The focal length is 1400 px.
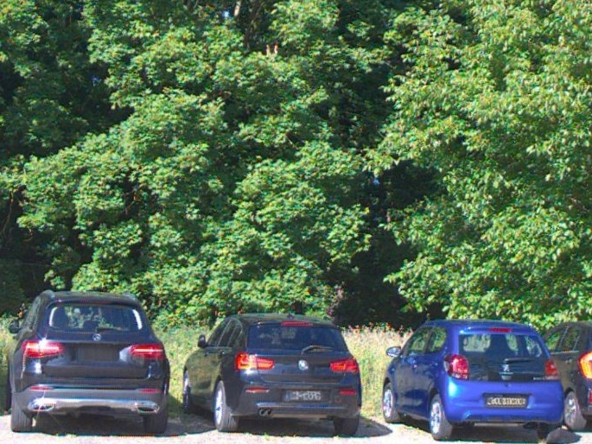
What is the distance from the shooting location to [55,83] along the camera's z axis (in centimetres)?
3116

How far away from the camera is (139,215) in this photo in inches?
1438

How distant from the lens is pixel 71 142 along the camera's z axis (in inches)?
1451

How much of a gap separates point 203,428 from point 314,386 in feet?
5.50

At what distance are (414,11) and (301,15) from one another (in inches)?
157

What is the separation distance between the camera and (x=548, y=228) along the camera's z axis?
2743cm

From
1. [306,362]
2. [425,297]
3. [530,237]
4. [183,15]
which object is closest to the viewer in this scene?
[306,362]

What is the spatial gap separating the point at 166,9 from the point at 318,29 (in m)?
3.30

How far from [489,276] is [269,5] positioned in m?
9.11

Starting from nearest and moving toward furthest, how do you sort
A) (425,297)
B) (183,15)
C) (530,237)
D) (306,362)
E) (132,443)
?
1. (132,443)
2. (306,362)
3. (530,237)
4. (183,15)
5. (425,297)

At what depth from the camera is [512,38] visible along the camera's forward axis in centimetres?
2757

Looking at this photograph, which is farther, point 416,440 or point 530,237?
point 530,237

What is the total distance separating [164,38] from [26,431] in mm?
14838

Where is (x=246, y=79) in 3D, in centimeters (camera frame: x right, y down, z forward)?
(-105, -284, 2954)

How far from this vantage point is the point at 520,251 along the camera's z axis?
27968mm

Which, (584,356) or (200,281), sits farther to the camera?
(200,281)

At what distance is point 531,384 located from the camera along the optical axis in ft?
56.8

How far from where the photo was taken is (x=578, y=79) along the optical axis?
88.9 ft

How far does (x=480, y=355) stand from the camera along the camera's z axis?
1728cm

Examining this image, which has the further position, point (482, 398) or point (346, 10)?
point (346, 10)

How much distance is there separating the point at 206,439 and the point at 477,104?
12139 millimetres

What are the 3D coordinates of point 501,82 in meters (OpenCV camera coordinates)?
(4.14, -2.68, 28.67)

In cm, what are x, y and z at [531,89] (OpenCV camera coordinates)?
(445, -237, 2687)
